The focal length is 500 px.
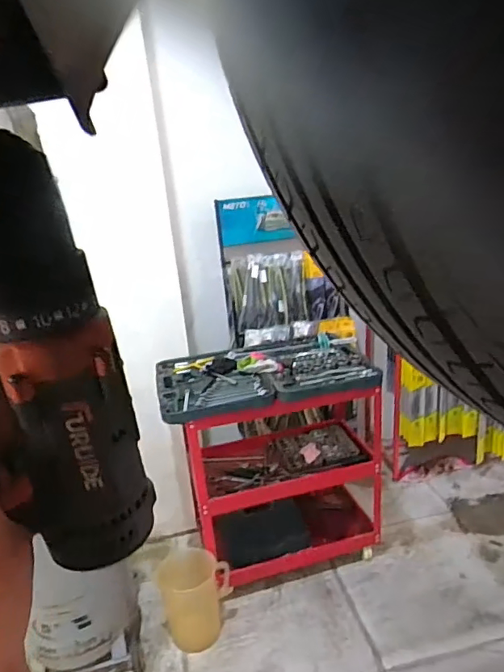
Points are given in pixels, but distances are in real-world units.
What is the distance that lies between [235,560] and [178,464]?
45.5 centimetres

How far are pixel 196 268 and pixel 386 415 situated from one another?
1.10 metres

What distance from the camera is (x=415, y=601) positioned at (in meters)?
1.87

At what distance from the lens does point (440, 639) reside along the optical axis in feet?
5.79

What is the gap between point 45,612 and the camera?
1.51 metres

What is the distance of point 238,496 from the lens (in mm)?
1801

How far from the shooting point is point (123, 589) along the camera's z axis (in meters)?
1.66

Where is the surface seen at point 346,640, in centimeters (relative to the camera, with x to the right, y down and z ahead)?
(31.6, 102.5, 168.7)

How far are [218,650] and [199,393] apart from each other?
2.746 ft

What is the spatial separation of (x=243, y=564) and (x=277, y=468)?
394 millimetres

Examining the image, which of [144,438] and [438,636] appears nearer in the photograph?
[438,636]

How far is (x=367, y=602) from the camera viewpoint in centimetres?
182.5

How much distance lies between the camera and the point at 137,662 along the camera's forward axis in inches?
63.80

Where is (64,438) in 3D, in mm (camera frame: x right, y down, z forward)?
(-73, 40, 196)

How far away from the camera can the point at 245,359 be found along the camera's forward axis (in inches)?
70.07

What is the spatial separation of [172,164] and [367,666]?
1.99 m

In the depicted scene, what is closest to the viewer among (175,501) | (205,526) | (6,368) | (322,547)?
(6,368)

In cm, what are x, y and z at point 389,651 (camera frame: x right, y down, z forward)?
(44.4, 101.6, 161.7)

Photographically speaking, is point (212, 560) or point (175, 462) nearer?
point (212, 560)

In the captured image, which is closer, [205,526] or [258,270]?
[205,526]

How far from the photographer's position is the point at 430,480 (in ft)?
7.85

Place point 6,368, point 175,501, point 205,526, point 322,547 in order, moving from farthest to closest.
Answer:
point 175,501, point 322,547, point 205,526, point 6,368

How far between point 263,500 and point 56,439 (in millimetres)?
1735
